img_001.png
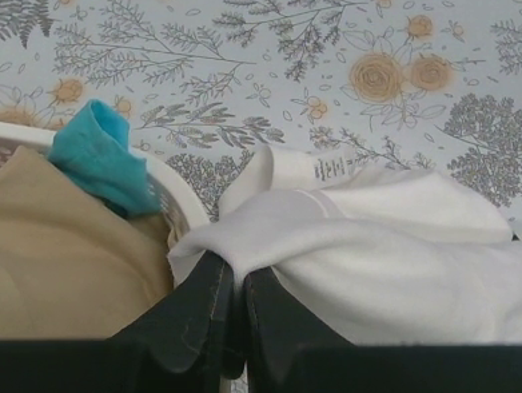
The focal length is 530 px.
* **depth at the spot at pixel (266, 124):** 38.8 cm
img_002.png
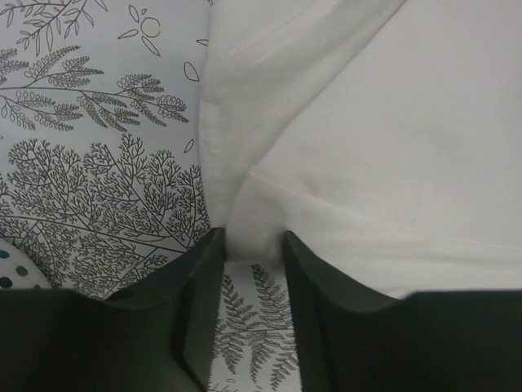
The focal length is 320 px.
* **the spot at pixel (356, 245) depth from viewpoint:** 15.3 cm
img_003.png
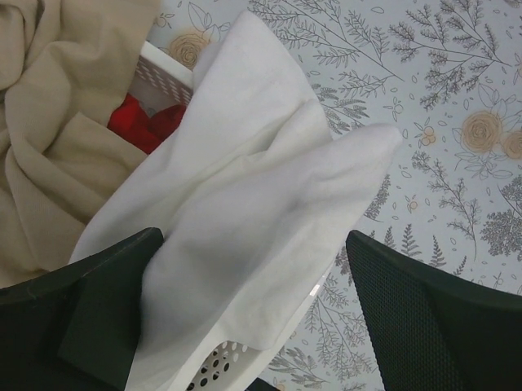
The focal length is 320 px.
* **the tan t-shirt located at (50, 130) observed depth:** 17.2 cm
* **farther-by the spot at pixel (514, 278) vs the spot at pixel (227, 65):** 16.3 cm
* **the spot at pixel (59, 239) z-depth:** 14.5 cm
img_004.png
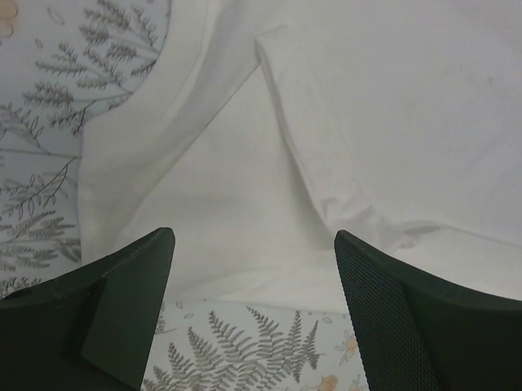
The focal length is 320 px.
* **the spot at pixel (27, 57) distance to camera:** 17.5 cm
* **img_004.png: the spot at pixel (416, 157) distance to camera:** 27.5 cm
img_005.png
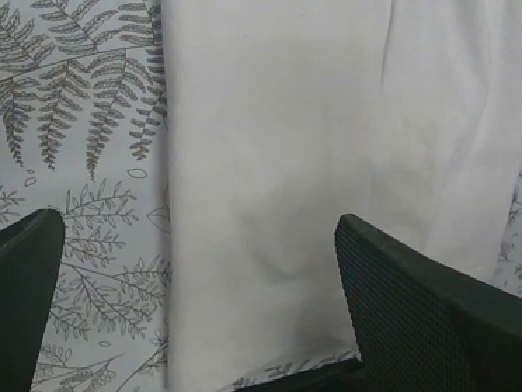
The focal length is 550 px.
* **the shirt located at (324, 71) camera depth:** 27.5 cm
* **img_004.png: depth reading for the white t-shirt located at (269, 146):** 23.0 cm
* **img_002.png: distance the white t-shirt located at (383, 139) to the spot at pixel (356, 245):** 5.1 cm
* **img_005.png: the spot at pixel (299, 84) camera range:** 27.0 cm
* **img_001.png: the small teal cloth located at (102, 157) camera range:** 27.6 cm
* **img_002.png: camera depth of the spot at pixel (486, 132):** 13.7 cm
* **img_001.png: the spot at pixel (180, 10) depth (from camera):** 40.6 cm
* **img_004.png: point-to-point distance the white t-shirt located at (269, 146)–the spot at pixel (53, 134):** 13.7 cm
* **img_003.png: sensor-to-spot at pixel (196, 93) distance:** 16.6 cm
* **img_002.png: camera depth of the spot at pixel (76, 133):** 14.6 cm
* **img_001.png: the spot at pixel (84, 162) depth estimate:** 28.0 cm
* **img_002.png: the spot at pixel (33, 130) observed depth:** 14.7 cm
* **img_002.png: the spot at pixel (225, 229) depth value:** 15.4 cm
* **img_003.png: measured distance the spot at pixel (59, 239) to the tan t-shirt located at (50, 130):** 6.5 cm
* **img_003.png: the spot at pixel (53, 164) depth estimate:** 15.4 cm
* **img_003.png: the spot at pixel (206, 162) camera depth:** 15.8 cm
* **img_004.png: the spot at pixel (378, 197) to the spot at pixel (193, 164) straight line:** 15.7 cm
